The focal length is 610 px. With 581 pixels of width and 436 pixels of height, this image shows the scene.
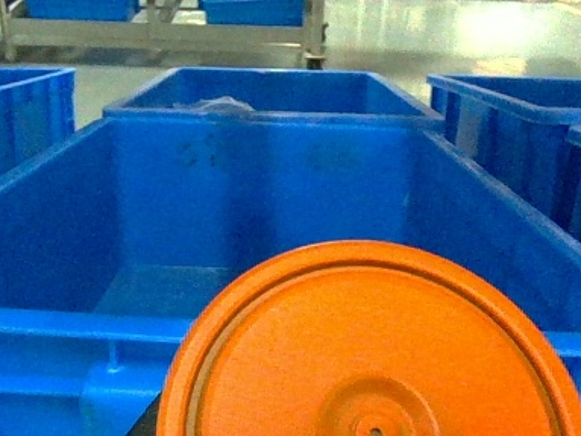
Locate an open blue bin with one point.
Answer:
[211,231]

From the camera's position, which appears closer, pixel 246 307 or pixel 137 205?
pixel 246 307

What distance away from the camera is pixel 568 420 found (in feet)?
0.215

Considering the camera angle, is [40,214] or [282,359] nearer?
[282,359]

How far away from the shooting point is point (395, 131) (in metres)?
0.598

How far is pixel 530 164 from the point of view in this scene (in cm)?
67.2

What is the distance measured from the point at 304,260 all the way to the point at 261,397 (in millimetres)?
16

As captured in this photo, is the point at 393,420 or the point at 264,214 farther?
the point at 264,214

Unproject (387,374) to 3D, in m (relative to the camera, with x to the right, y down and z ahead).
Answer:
(0.010, 0.017, 0.065)

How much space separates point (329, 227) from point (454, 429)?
1.827 ft

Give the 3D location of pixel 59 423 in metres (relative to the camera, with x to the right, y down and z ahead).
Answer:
(-0.084, 0.075, 0.212)

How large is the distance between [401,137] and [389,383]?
0.551 metres

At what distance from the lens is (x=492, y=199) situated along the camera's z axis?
392 millimetres

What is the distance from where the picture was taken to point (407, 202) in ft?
2.007

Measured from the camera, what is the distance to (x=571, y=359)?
217 millimetres

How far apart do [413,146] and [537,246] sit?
28.9 centimetres

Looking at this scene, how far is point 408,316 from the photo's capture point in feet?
0.218

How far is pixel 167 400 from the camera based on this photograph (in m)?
0.064
